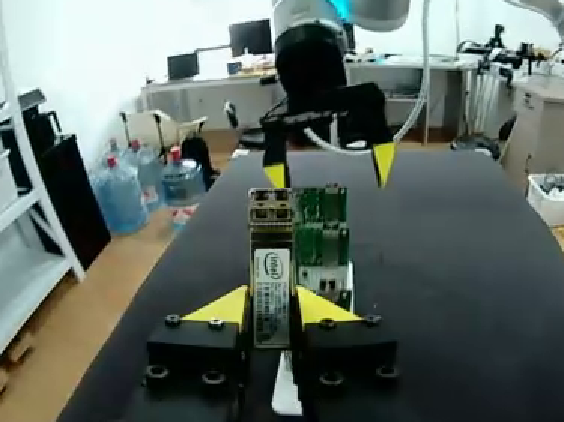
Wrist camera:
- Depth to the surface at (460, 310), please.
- The camera is 35.0 cm from the surface at (460, 310).
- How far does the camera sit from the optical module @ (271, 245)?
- It's roughly 10.8 cm from the lens.
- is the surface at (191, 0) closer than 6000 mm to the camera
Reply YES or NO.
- YES.
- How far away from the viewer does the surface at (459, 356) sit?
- The depth is 29.5 cm.
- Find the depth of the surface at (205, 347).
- Looks like 7.6 cm.
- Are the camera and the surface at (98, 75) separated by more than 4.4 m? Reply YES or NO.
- NO.
